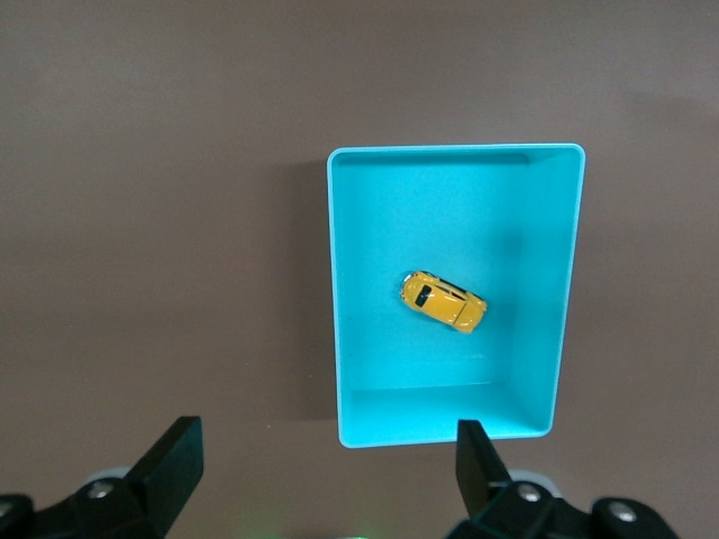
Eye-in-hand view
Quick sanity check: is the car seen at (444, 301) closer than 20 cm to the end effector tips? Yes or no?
no
